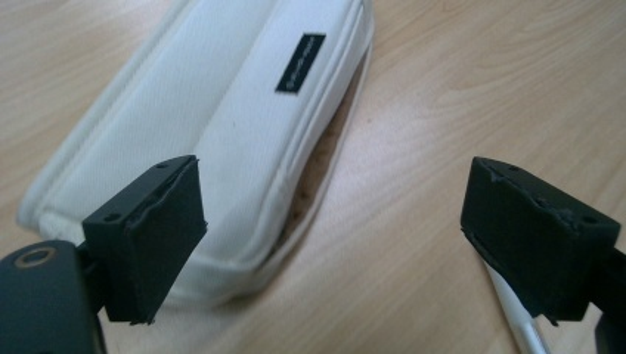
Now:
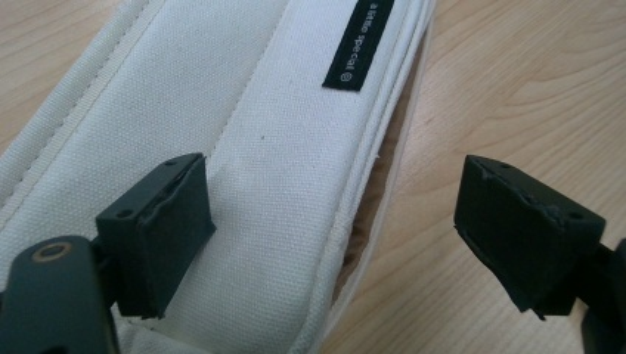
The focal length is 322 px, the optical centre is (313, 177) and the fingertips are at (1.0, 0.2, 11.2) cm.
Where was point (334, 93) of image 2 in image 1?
[281, 96]
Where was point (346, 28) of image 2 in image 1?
[293, 54]
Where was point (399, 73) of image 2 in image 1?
[328, 83]
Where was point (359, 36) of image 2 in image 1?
[301, 59]
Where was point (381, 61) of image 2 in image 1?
[314, 75]
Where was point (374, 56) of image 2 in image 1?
[308, 72]
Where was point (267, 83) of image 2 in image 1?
[240, 89]
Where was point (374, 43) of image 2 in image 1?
[309, 64]
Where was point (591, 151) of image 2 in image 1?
[495, 140]
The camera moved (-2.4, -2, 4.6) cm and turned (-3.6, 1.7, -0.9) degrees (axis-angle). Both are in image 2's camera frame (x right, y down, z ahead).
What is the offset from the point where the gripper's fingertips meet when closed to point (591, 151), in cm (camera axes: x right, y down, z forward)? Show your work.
In image 1: (495, 140)
Lens distortion: small
With the camera's turn undone = (495, 140) rotated by (3.6, -1.7, 0.9) degrees = (485, 123)
Parallax in x = 485 - 591 = -106 px
Pixels from centre = 485 - 313 = 172 px
Depth = (focal length × move right - pixels from centre × move ahead) / parallax = (322 × (-2.4) - 172 × 4.6) / (-106) = (-772.8 - 791.2) / (-106) = -1564 / (-106) = 14.8 cm
Right of the camera ≈ 13.0 cm
Down from the camera ≈ -1.2 cm
From the fingertips = (right, down, depth) - fingertips = (13.0, -1.2, 14.8) - (1.0, 0.2, 11.2) = (12.0, -1.4, 3.6) cm
Is that point where the fingertips would close? no
